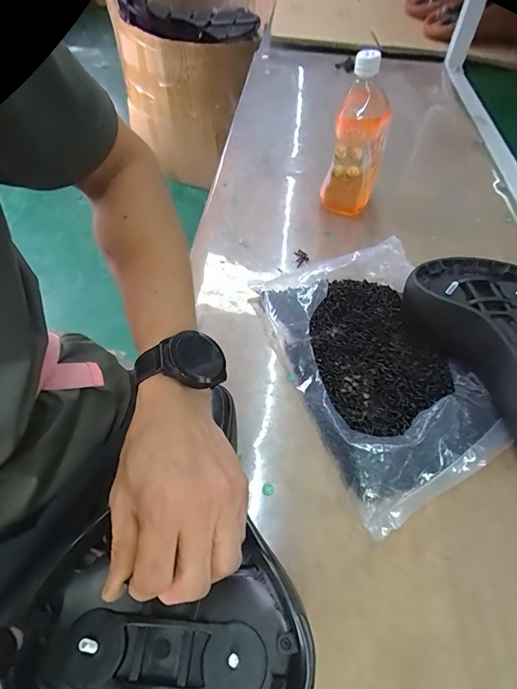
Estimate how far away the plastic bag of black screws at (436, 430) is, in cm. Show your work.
Edges: (323, 262), (442, 492)
Actual span ≈ 28.9 cm
Span in the image = sqrt((442 - 323)^2 + (492 - 262)^2) = 259 px
Focal length ≈ 390 px
Depth = focal length * actual span / span in the image = 390 * 28.9 / 259 = 43.5 cm
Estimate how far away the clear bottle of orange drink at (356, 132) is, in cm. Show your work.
Edges: (379, 52), (339, 215)
Actual span ≈ 24.2 cm
Span in the image = sqrt((379 - 339)^2 + (215 - 52)^2) = 168 px
Depth = focal length * actual span / span in the image = 390 * 24.2 / 168 = 56.2 cm
